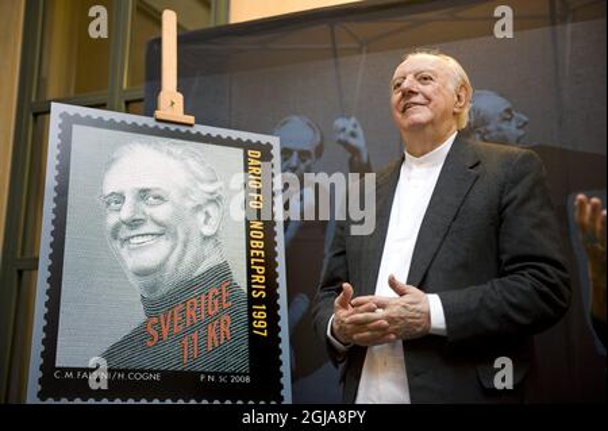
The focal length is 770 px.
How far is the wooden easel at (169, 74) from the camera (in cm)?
221.7
